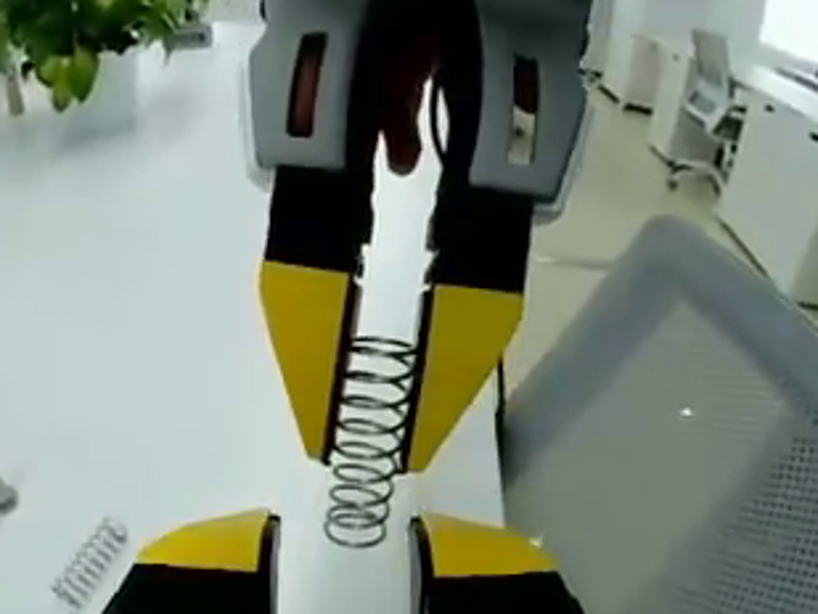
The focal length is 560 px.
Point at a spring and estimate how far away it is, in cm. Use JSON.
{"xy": [377, 408], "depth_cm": 12.0}
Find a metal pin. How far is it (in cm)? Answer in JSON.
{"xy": [6, 498], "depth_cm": 24.6}
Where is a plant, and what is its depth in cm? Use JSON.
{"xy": [64, 3], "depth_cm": 59.8}
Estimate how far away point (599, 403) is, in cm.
29.0
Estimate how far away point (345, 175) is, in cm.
12.3
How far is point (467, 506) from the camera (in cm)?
28.1
